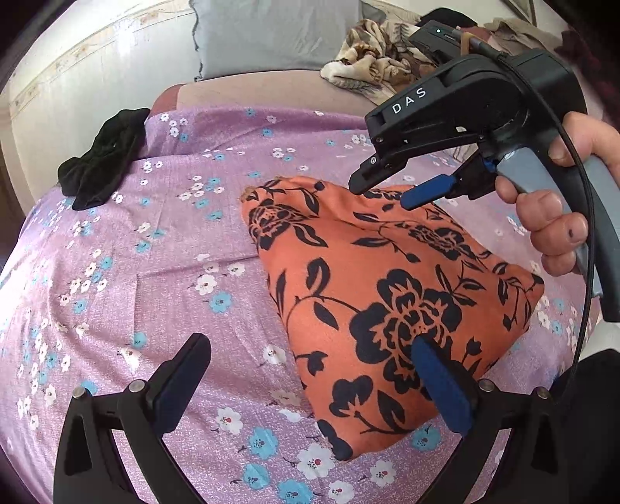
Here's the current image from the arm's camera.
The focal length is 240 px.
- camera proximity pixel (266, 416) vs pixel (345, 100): Pixel (266, 416)
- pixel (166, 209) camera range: 32 centimeters
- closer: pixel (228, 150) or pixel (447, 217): Pixel (447, 217)
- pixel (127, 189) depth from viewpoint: 38 centimeters
